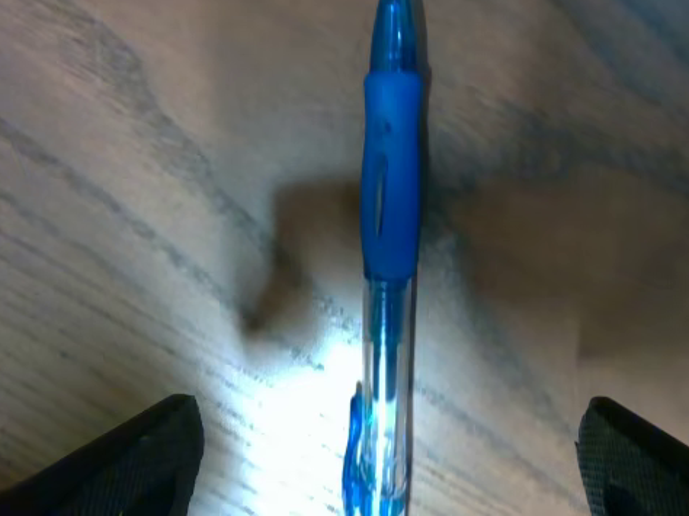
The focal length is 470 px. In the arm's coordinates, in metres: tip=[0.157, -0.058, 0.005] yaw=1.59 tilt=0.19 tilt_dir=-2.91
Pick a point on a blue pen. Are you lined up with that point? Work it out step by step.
Blue pen: pixel (377, 467)
Spot straight below the gripper: (384, 389)
Error right in the picture ≈ -0.002 m
Error up in the picture ≈ -0.021 m
Picture right, in the arm's axes = (cos(yaw), sin(yaw)) = (cos(1.59), sin(1.59)) = (-0.019, 1.000)
Picture up, in the arm's axes = (-sin(yaw), cos(yaw)) = (-1.000, -0.019)
Move = error right · picture right + error up · picture up = -0.002 · (-0.019, 1.000) + (-0.021) · (-1.000, -0.019) = (0.021, -0.002) m
New position = tip + move = (0.157, -0.058) + (0.021, -0.002) = (0.178, -0.060) m
Length of the move = √(0.021² + (-0.002)²) = 0.021 m
Lined up (within 0.02 m)? 0.021 ≥ 0.02, so no
